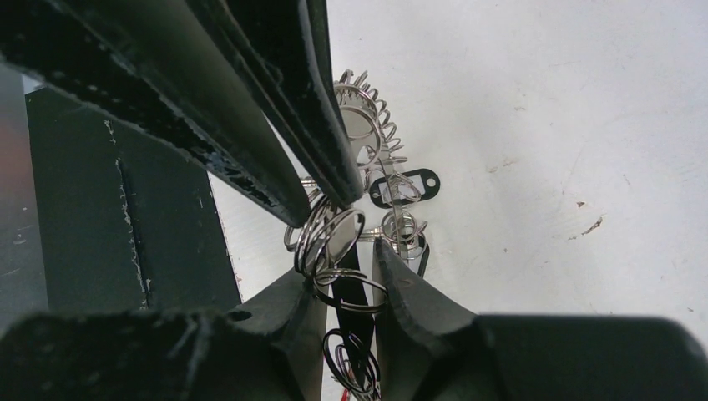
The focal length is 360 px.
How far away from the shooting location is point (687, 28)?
26.2 cm

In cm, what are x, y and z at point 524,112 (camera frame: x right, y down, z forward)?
(12.1, -6.5, 25.5)

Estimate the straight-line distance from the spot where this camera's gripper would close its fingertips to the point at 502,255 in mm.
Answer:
128

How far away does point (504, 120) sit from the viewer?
0.836 ft

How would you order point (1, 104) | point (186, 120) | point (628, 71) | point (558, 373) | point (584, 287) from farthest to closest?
1. point (1, 104)
2. point (628, 71)
3. point (584, 287)
4. point (186, 120)
5. point (558, 373)

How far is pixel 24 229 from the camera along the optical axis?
0.853ft

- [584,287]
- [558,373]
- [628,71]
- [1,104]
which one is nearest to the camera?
[558,373]

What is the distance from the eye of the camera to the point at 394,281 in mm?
97

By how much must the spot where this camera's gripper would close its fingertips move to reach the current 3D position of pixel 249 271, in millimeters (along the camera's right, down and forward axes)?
(-69, 27, 91)

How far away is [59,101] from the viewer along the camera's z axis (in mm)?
286

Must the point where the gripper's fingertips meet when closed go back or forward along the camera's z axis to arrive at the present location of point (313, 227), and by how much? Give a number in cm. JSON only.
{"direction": "back", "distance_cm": 3.5}

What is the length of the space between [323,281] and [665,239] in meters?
0.237

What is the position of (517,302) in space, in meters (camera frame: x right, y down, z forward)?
(0.101, 0.062, 0.224)

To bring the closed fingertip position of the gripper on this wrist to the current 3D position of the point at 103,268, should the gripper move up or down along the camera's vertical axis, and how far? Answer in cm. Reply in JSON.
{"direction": "down", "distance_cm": 2.7}

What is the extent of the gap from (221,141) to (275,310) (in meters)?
0.037

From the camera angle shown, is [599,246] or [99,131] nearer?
[599,246]

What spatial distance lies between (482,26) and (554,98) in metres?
0.079

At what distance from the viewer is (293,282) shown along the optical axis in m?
0.097

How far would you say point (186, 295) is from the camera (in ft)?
0.787

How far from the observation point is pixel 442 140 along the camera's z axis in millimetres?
254

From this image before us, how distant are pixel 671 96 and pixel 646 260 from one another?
0.392 ft

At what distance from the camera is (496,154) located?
24.9 cm

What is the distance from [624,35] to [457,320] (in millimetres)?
304

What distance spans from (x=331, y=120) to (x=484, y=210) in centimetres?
19.2

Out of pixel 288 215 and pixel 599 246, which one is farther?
pixel 599 246

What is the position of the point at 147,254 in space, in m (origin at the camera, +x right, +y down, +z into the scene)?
(-0.144, 0.035, 0.249)

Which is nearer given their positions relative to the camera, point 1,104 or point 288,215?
point 288,215
